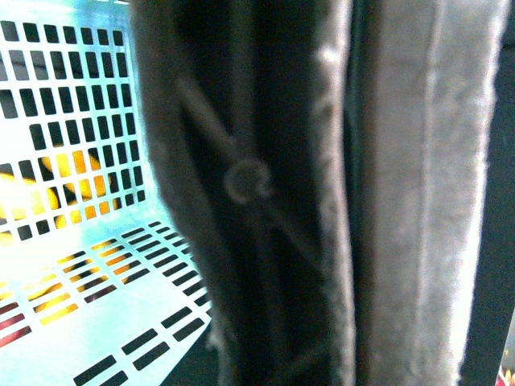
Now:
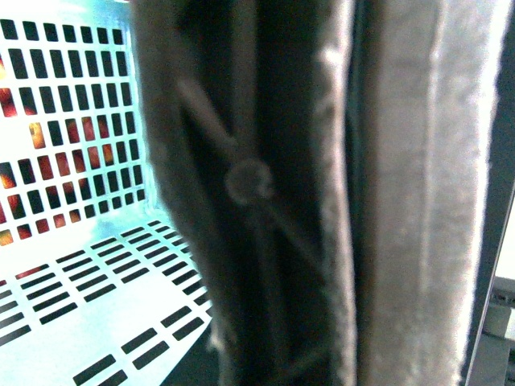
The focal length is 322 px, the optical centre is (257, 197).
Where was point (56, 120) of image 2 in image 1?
[57, 121]
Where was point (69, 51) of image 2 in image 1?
[70, 53]
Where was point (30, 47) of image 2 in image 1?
[31, 48]
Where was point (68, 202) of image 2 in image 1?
[69, 203]
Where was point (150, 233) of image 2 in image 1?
[150, 234]
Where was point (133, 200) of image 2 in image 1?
[134, 201]
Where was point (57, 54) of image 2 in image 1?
[58, 55]
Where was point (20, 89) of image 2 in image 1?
[21, 90]
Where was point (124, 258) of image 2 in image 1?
[124, 259]
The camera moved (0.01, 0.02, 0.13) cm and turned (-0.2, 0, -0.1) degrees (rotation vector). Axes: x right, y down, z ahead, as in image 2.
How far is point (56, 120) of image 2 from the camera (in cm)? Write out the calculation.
Match in image 1: (57, 121)
Lens distortion: small
With the camera's turn undone = (57, 121) rotated by (0.2, 0, 0.1) degrees = (57, 119)
Disparity in x = 57 - 56 = 1 px, too small to triangulate
Depth by eye ~ 26.1 cm
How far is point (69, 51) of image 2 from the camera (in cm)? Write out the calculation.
Match in image 1: (70, 53)
Lens distortion: small
With the camera's turn undone = (70, 53) rotated by (0.2, 0, 0.1) degrees = (70, 51)
Disparity in x = 70 - 69 = 1 px, too small to triangulate
Depth by eye ~ 25.4 cm
